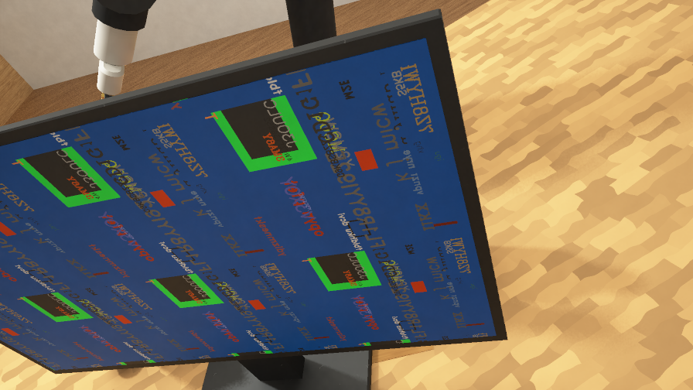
Depth to the spot at (233, 380), please.
(a) 204.8 centimetres
(b) 91.2 centimetres
(c) 60.9 centimetres
(d) 136.7 centimetres

(c)

Which is further into the scene, the spot at (46, 378) or the spot at (31, 359)?
(a) the spot at (31, 359)
(b) the spot at (46, 378)

(b)

Could you estimate how far the spot at (327, 29) is from the camera?
(a) 68.3 centimetres
(b) 48.5 centimetres

(a)

Can you measure the spot at (31, 359) to the spot at (327, 29)?
(a) 13.8 centimetres
(b) 55.2 centimetres
(c) 110.3 centimetres
(d) 27.6 centimetres

(b)

Can you see whether the spot at (590, 350) or the spot at (9, 367) is farther from the camera?
(a) the spot at (590, 350)
(b) the spot at (9, 367)

(b)

Measure how far the spot at (590, 350) and the spot at (46, 378) are from each other.
(a) 24.4 centimetres
(b) 73.6 centimetres
(c) 42.4 centimetres

(b)

Let me check the distance from the spot at (9, 367) to the spot at (308, 102).
(a) 77.7 centimetres
(b) 53.0 centimetres
(c) 36.2 centimetres
(d) 24.7 centimetres

(a)

